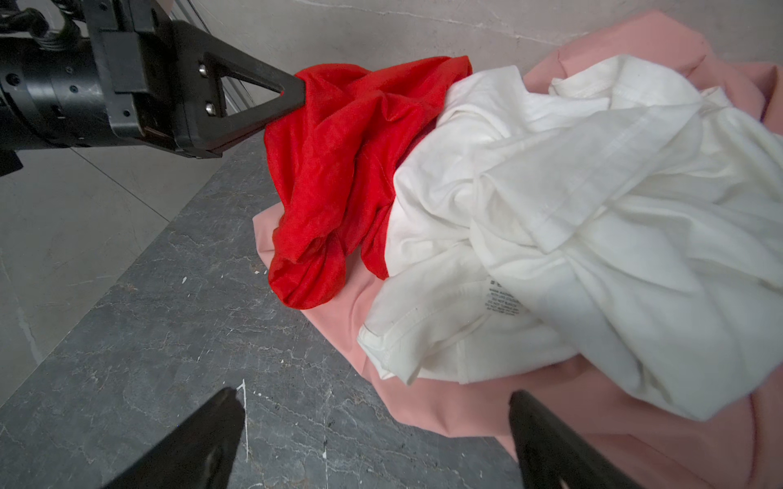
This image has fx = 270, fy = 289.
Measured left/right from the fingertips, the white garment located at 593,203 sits 11.9 cm right.
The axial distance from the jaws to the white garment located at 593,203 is 7.8 cm.
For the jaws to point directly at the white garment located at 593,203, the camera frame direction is up.
